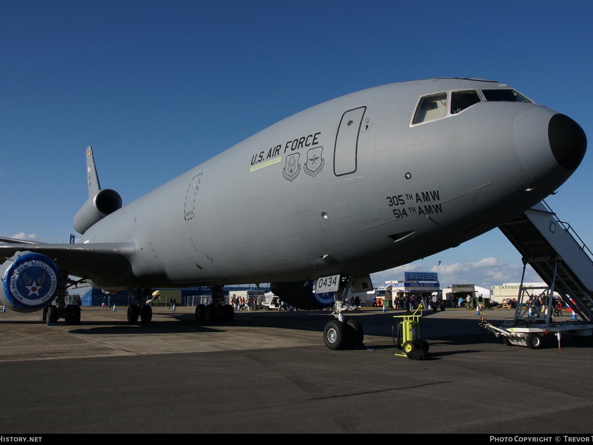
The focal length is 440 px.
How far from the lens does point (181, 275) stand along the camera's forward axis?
47.5ft

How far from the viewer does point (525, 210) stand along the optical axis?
7.23m

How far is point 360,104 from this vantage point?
28.4 ft

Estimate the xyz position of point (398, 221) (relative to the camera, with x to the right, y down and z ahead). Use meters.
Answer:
(1.80, -0.02, 7.79)

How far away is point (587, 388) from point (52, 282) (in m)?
13.2

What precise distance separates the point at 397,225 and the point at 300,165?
2.37 meters

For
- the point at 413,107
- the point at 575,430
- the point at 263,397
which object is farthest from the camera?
the point at 413,107

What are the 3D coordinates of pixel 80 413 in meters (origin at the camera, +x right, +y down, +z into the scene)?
(-2.19, 1.94, 4.54)

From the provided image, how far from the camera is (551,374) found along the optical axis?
702cm

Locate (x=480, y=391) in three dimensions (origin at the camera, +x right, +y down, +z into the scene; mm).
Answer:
(2363, 2173, 5634)

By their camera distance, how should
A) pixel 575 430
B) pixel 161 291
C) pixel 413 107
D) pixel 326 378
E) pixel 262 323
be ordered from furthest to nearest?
1. pixel 161 291
2. pixel 262 323
3. pixel 413 107
4. pixel 326 378
5. pixel 575 430

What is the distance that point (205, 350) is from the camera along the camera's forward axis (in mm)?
10234

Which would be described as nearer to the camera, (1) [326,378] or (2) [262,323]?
(1) [326,378]

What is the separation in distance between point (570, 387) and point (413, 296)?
2059 inches

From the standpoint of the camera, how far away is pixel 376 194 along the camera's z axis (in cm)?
777

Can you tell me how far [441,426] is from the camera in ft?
13.3

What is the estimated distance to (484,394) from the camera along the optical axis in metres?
5.46

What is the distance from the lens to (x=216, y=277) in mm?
12921

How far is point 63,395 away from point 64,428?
1.56 metres

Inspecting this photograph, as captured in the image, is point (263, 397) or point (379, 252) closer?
point (263, 397)

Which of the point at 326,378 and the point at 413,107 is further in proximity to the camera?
the point at 413,107

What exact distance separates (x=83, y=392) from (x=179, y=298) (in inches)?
2642

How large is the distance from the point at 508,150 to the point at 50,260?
12.7 meters
